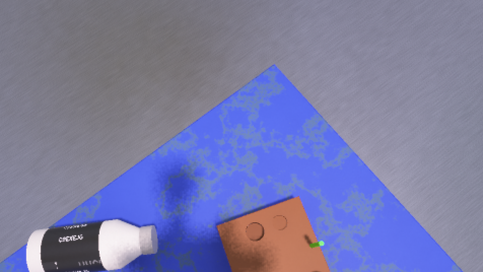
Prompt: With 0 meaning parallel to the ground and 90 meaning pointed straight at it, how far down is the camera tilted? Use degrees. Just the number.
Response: 72

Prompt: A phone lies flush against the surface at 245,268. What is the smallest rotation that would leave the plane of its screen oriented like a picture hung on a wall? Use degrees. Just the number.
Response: 90

